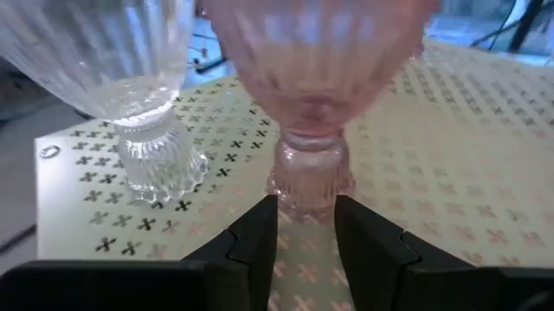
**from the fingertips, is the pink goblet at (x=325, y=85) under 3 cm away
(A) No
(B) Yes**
A

